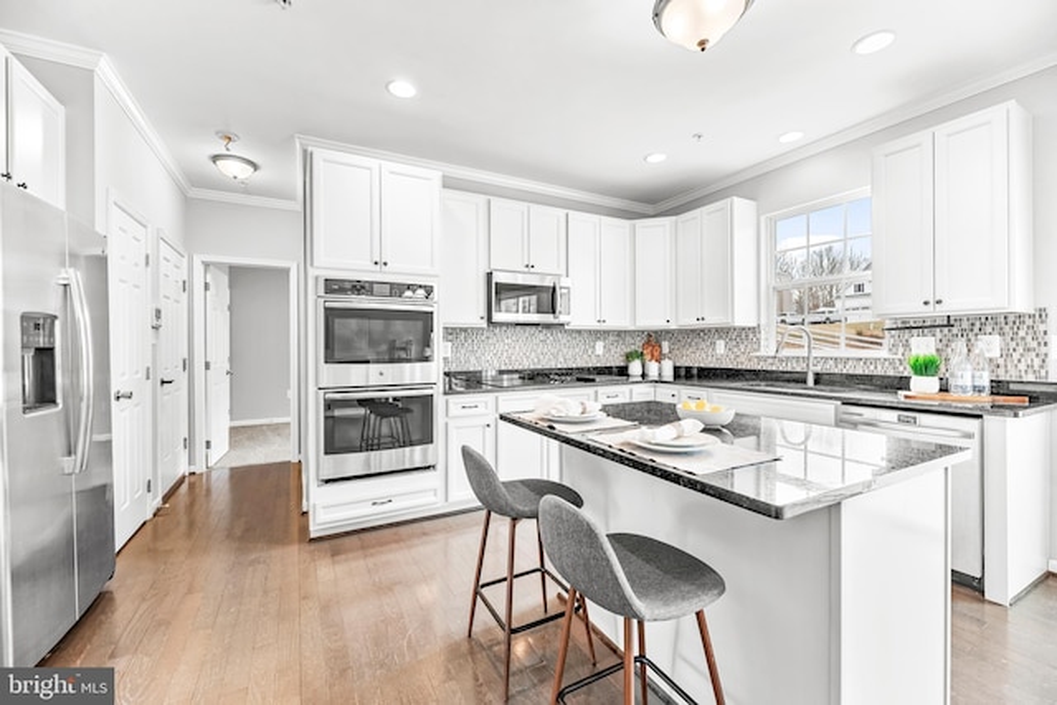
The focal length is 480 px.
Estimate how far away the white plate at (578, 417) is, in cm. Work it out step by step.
Edge pixels: (545, 418), (606, 417)
Real span ≈ 23.2 cm
Apparent span = √((606 − 545)² + (418 − 417)²) = 61 px
Depth = focal length × real span / apparent span = 480 × 23.2 / 61 = 182.6 cm
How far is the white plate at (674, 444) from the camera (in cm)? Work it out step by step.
Edge pixels: (629, 444), (718, 440)
Real span ≈ 25.6 cm
Apparent span = √((718 − 629)² + (444 − 440)²) = 89 px
Depth = focal length × real span / apparent span = 480 × 25.6 / 89 = 138.1 cm
